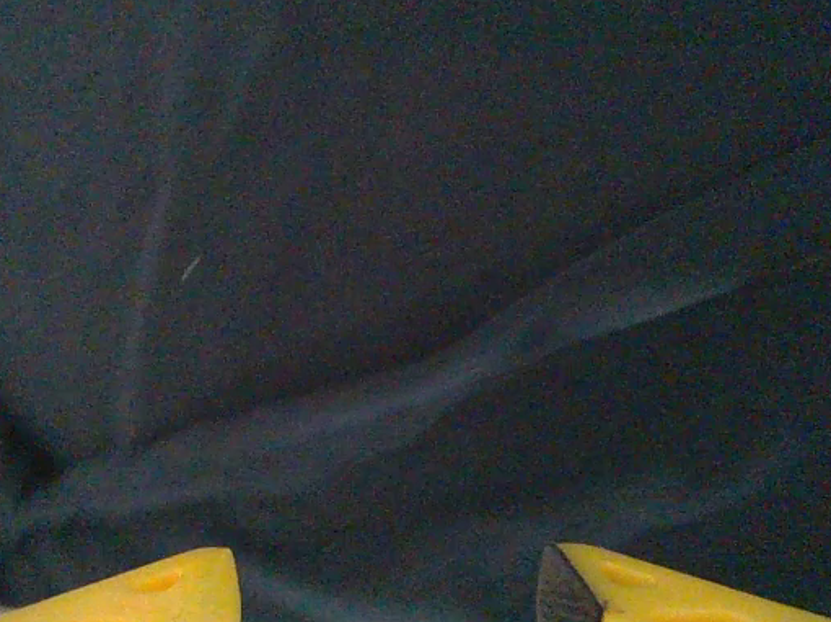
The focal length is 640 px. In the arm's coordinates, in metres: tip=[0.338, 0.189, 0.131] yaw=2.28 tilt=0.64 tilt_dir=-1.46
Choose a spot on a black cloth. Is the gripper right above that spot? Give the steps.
Black cloth: pixel (377, 272)
Where the gripper would land: (591, 416)
Error right in the image ~ -0.075 m
Error up in the image ~ 0.043 m
Image right, in the arm's axes = (cos(yaw), sin(yaw)) = (cos(2.28), sin(2.28)) = (-0.651, 0.759)
Image up, in the arm's axes = (-sin(yaw), cos(yaw)) = (-0.759, -0.651)
Move = error right * image right + error up * image up = -0.075 * (-0.651, 0.759) + 0.043 * (-0.759, -0.651) = (0.016, -0.085) m
Goal = tip + move = (0.338, 0.189) + (0.016, -0.085) = (0.354, 0.104) m
Distance to move = sqrt(0.016**2 + (-0.085)**2) = 0.086 m
Lined up (within 0.02 m)? 0.086 >= 0.02, so no
